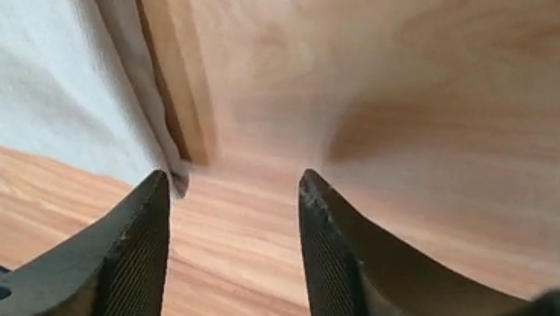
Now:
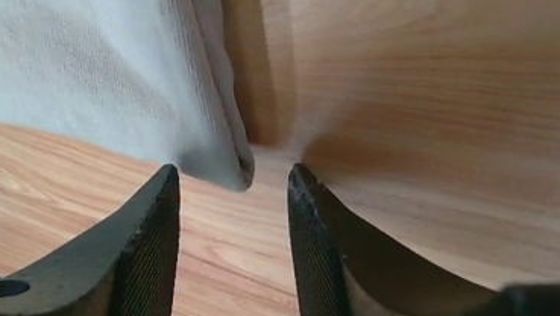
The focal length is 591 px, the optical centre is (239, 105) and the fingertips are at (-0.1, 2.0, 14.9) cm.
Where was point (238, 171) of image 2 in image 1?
[173, 183]
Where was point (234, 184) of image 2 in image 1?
[173, 194]
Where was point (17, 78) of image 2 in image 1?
out of view
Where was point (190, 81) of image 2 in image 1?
[124, 116]
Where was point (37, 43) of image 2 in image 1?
[2, 81]
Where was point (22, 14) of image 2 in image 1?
out of view
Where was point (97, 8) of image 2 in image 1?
[47, 57]
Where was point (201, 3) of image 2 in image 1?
[128, 57]
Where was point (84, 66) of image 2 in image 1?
[41, 101]
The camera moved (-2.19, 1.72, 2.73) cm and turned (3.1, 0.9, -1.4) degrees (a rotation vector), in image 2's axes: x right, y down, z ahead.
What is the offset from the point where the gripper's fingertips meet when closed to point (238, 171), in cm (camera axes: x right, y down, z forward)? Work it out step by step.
In image 1: (173, 183)
Lens distortion: small
Without the rotation = (173, 183) rotated by (-3.1, -0.9, 1.4) degrees = (161, 214)
Parallax in x = 161 − 238 = -77 px
Pixels from centre = 161 − 239 = -78 px
Depth = (focal length × move right − pixels from centre × move ahead) / parallax = (591 × (-2.19) − (-78) × 2.73) / (-77) = (-1294.29 − (-212.94)) / (-77) = -1081.35 / (-77) = 14.0 cm
Right of the camera = (x − centre x) × depth / focal length = (238 − 239) × 14.0 / 591 = 0.0 cm
Down from the camera = (y − centre y) × depth / focal length = (171 − 105) × 14.0 / 591 = 1.6 cm
Offset = (right, down, depth) − fingertips = (0.0, 1.6, 14.0) − (-0.1, 2.0, 14.9) = (0.1, -0.4, -0.9) cm
Between the fingers? yes
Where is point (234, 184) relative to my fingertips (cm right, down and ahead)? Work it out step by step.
In image 1: (173, 194)
Lens distortion: small
Without the rotation = (173, 194) rotated by (-3.1, -0.9, 1.4) degrees = (160, 225)
Parallax in x = 160 − 234 = -74 px
Pixels from centre = 160 − 239 = -79 px
Depth = (focal length × move right − pixels from centre × move ahead) / parallax = (591 × (-2.19) − (-79) × 2.73) / (-74) = (-1294.29 − (-215.67)) / (-74) = -1078.62 / (-74) = 14.6 cm
Right of the camera = (x − centre x) × depth / focal length = (234 − 239) × 14.6 / 591 = -0.1 cm
Down from the camera = (y − centre y) × depth / focal length = (184 − 105) × 14.6 / 591 = 2.0 cm
Offset = (right, down, depth) − fingertips = (-0.1, 2.0, 14.6) − (-0.1, 2.0, 14.9) = (0.0, 0.0, -0.3) cm
Between the fingers? yes
